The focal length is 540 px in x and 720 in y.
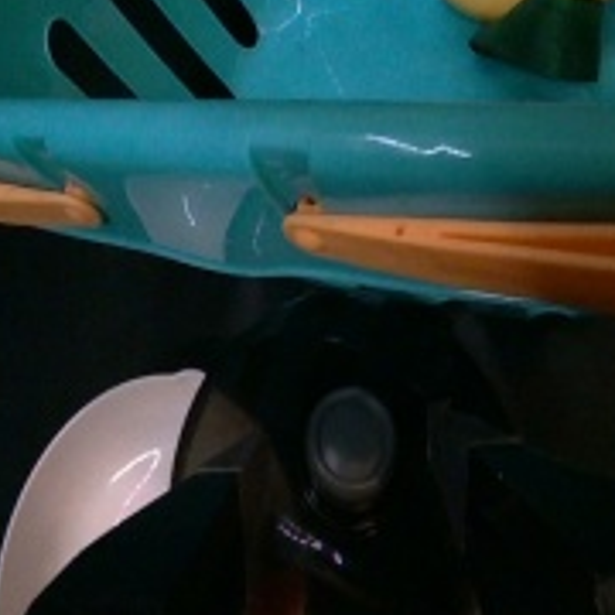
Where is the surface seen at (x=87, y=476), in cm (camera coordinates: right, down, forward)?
(-8.7, 5.1, 21.5)

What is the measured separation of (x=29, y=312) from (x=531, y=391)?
0.245 meters

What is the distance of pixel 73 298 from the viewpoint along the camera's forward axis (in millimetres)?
275

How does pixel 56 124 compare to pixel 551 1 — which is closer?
pixel 56 124

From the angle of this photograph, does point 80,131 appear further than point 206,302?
No

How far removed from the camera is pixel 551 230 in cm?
7.4

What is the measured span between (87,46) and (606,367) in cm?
20.9

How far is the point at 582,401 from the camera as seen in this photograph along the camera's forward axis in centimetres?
18.0

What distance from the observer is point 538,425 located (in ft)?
0.601

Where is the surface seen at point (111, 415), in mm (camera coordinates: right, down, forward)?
(-78, 32, 216)

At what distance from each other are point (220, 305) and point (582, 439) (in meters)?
0.151

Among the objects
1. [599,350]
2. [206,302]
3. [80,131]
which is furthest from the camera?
[206,302]

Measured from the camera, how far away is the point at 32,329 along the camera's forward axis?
0.280 m

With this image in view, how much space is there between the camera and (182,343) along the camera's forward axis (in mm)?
242

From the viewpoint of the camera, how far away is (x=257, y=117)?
8.7cm

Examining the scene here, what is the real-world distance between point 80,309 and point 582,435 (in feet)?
0.753

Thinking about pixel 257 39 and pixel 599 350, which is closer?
pixel 599 350

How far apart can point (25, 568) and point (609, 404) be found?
0.217m

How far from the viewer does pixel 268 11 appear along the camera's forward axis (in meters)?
0.270

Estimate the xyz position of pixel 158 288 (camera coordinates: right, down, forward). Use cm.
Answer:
(-6.9, -0.6, 25.6)

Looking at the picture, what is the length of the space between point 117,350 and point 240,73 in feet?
0.380

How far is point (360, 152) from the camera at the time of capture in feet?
0.259

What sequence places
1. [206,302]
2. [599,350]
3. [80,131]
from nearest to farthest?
1. [80,131]
2. [599,350]
3. [206,302]
